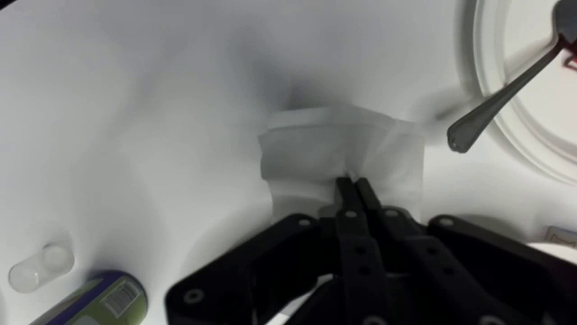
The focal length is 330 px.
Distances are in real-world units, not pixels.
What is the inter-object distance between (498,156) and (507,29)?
8.8 centimetres

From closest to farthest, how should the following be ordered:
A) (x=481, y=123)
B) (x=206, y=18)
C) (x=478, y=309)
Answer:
1. (x=478, y=309)
2. (x=481, y=123)
3. (x=206, y=18)

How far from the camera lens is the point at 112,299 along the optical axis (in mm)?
223

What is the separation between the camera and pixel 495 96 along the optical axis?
0.214m

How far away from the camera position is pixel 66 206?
0.817 ft

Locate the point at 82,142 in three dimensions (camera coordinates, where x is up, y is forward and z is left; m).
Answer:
(0.016, 0.243, 0.153)

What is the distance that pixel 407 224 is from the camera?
0.121 meters

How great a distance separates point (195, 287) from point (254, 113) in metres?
0.168

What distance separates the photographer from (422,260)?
0.305 feet

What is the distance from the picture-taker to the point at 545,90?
230mm

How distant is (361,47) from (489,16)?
0.083 m

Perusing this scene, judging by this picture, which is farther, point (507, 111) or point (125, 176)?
point (125, 176)

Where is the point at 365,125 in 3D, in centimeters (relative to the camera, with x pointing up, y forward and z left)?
(1.9, 16.6, -3.8)

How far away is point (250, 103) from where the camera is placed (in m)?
0.240

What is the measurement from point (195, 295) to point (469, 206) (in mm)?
228

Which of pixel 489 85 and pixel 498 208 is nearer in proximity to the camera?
pixel 489 85

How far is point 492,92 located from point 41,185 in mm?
327

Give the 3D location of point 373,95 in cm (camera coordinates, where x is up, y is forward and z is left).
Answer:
(5.0, 24.0, -6.0)

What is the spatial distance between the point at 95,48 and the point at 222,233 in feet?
0.527

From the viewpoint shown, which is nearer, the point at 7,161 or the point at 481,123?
the point at 481,123

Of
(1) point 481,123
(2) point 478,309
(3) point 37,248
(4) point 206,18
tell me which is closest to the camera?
(2) point 478,309

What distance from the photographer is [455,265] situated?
3.59 inches

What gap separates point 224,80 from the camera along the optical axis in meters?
0.238
